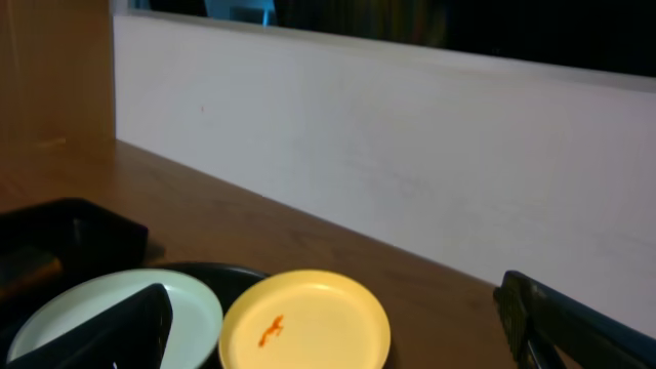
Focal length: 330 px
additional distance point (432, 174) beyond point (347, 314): 0.177 m
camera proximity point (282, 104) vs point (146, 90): Point (282, 104)
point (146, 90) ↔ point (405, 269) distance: 0.775 m
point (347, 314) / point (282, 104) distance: 0.440 m
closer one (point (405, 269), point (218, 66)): Point (405, 269)
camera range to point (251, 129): 0.735 m
